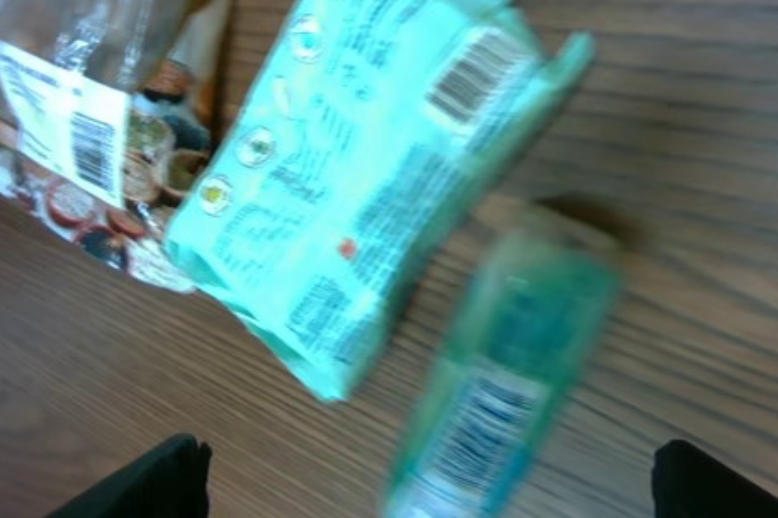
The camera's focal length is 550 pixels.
Must the end effector translate rightward to align with the barcode at (490, 61)? Reply YES or NO.
Answer: YES.
how far from the printed label at (70, 112) are the gripper tips right now
Answer in a sentence.
Answer: The Euclidean distance from the gripper fingertips to the printed label at (70, 112) is 16.1cm.
Q: in the tool frame, how should the end effector translate to align with the teal packet at (410, 85)? Answer in a sentence.
Answer: The end effector points straight at the teal packet at (410, 85) after shifting 0.9cm left and 5.5cm up.
Distance from the jaw tips to the teal packet at (410, 85) along the approach axis? Answer in a sentence.
Answer: The gripper's remaining advance to be level with the teal packet at (410, 85) is 7.2cm.
Compute the distance along the gripper's forward axis from the finger tips to the barcode at (490, 61). Answer in a sentence.
Answer: The approach depth from the fingertips to the barcode at (490, 61) is about 7.0cm.
I'm the arm. In my wrist camera, how far is the barcode at (490, 61) above or below where I'm pointing? Answer in a sentence.
Answer: Looking through the wrist camera, the vertical separation between the gripper's forward line and the barcode at (490, 61) is 6.0cm up.
